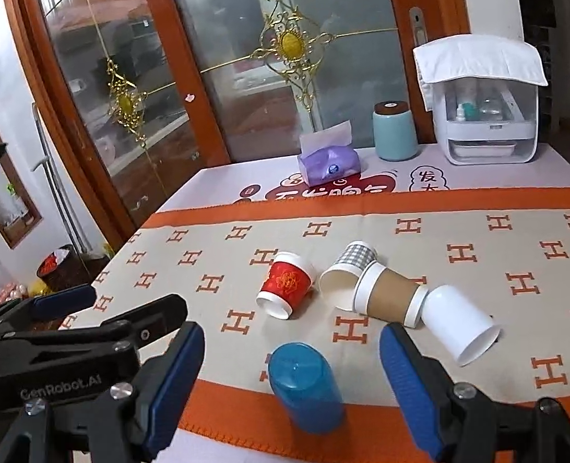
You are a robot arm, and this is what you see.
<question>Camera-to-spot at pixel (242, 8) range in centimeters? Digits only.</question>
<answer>72.2</answer>
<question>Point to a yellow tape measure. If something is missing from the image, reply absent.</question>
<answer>absent</answer>
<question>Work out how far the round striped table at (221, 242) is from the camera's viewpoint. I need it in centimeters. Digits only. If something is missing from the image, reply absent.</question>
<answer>absent</answer>
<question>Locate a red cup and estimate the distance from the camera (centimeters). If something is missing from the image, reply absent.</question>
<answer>(285, 285), 42.2 cm</answer>
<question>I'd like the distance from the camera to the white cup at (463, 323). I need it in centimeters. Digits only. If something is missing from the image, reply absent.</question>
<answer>29.3</answer>
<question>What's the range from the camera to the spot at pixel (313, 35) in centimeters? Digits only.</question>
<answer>73.2</answer>
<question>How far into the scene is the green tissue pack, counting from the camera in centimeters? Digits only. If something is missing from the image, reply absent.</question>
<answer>absent</answer>
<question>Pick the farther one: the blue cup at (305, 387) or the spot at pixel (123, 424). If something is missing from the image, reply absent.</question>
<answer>blue cup at (305, 387)</answer>
